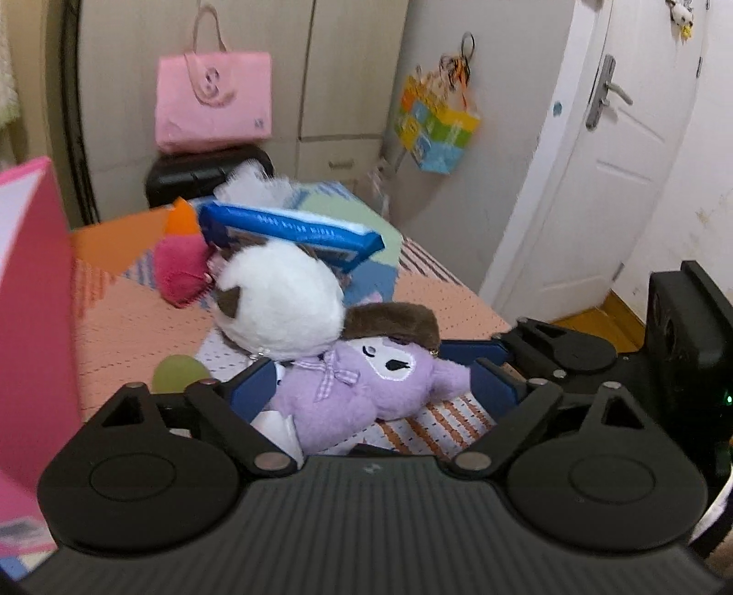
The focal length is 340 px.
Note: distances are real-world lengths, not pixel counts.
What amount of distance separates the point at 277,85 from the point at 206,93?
10.22 inches

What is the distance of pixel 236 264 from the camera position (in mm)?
192

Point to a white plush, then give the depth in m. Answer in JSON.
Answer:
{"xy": [280, 298], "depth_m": 0.186}

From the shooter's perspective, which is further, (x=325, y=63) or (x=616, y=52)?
(x=325, y=63)

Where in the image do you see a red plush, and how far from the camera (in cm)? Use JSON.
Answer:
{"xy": [181, 270], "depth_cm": 22.7}

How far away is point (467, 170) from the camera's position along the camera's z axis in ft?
2.978

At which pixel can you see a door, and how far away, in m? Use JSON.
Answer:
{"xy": [619, 183], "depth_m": 0.898}

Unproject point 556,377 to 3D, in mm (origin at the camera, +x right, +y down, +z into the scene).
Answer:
(101, 52, 160)

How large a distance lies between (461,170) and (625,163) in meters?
0.592

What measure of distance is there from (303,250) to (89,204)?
1017mm

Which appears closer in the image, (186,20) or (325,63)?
(186,20)

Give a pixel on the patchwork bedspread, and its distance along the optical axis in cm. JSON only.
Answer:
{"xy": [138, 330], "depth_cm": 21.3}

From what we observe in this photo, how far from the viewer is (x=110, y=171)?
75.4cm

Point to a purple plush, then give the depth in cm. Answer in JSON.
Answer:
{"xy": [367, 385], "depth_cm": 18.2}

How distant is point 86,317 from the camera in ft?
0.675

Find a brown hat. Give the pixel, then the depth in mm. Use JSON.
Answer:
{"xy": [390, 321], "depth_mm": 201}

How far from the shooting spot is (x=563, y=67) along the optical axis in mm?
561

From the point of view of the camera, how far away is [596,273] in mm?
1224

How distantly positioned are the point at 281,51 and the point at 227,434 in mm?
1073

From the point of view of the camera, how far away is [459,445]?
0.190 meters

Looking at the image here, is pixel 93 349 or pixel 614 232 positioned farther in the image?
pixel 614 232

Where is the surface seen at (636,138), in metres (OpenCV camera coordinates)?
(0.876, -0.472, 0.789)

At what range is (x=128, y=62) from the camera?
23.44 inches
